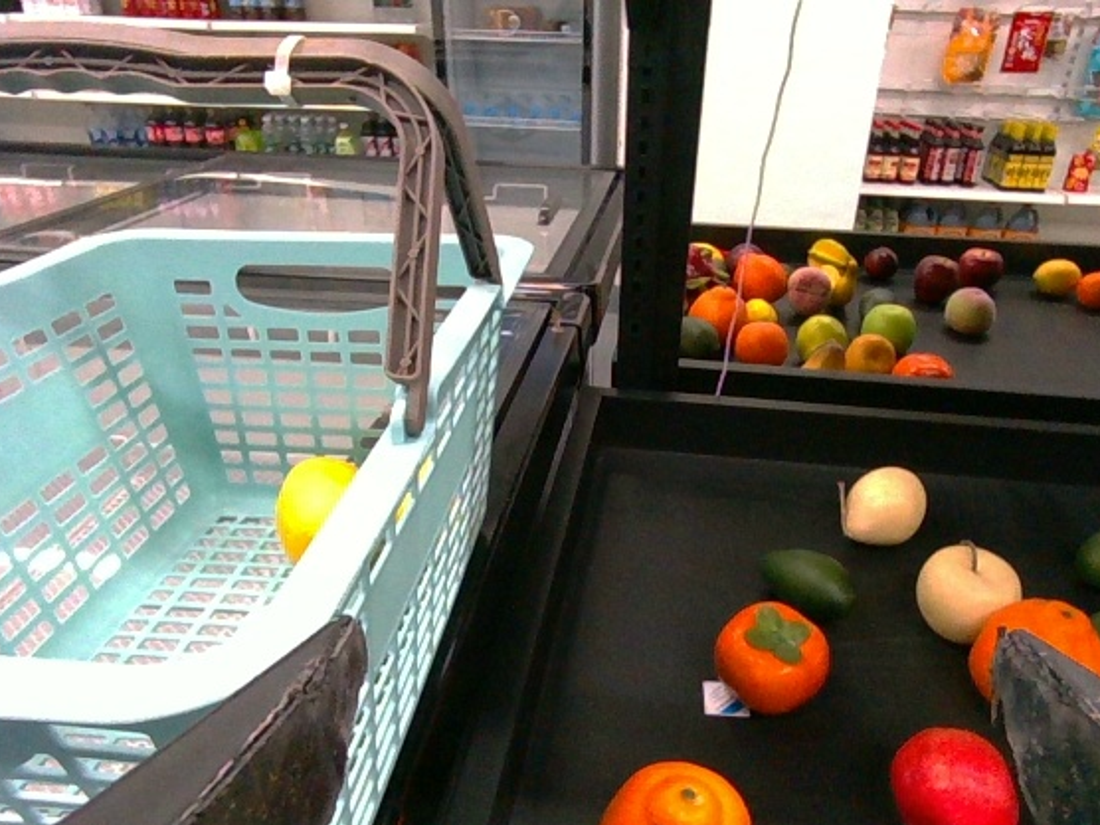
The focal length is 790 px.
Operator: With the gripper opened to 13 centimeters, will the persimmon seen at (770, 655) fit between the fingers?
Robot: Yes.
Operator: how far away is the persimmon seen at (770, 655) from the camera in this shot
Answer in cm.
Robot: About 59 centimeters.
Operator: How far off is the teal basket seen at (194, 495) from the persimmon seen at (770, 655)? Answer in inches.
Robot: About 17 inches.
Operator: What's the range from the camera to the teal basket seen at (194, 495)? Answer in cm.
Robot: About 54 centimeters.
